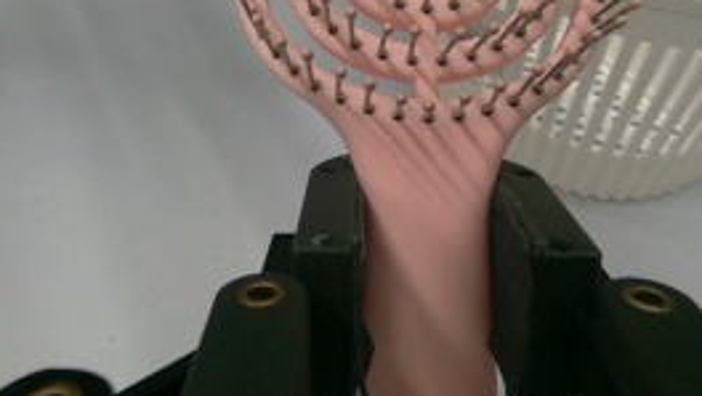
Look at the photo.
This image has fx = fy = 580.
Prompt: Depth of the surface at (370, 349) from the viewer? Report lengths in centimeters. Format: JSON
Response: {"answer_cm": 8.4}

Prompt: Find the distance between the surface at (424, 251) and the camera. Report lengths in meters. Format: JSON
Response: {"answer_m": 0.086}

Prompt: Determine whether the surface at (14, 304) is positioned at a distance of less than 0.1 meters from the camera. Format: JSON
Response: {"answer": false}

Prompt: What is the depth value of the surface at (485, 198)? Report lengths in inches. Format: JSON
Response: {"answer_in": 3.5}

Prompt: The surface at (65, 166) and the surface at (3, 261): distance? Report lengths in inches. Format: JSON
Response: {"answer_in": 1.9}

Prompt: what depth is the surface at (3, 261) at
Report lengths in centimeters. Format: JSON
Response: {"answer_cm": 22.1}

